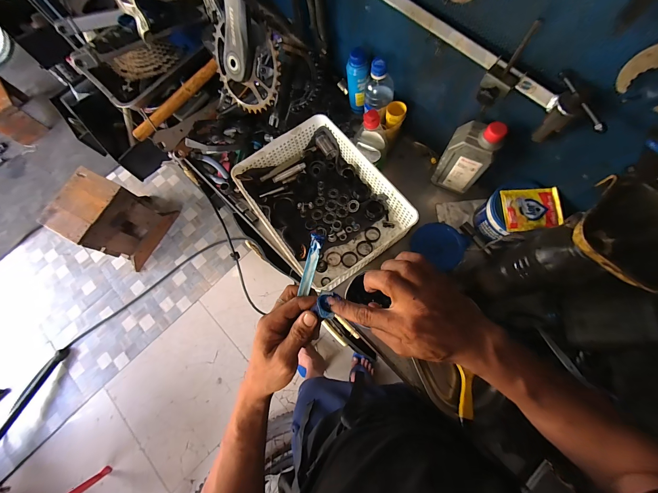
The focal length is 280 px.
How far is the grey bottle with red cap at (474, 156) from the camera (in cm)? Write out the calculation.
Edge pixels: (494, 121), (454, 192)
Actual span ≈ 15.6 cm
Span in the image = √((494 - 454)² + (192 - 121)²) = 81 px
Depth = focal length · actual span / span in the image = 280 · 15.6 / 81 = 53.9 cm
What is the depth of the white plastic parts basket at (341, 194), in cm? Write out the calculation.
Edge pixels: (278, 136), (367, 265)
Actual span ≈ 33.3 cm
Span in the image = √((367 - 278)² + (265 - 136)²) = 157 px
Depth = focal length · actual span / span in the image = 280 · 33.3 / 157 = 59.4 cm
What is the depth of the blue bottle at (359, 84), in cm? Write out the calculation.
Edge pixels: (357, 47), (357, 113)
Actual span ≈ 14.8 cm
Span in the image = 113 - 47 = 66 px
Depth = focal length · actual span / span in the image = 280 · 14.8 / 66 = 62.8 cm
